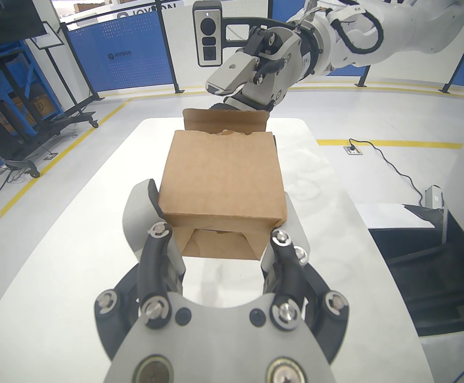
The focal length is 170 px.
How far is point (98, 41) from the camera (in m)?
2.353
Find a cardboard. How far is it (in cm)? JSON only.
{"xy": [223, 197], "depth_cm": 10.7}
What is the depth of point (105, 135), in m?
1.949
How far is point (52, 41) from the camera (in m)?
1.794
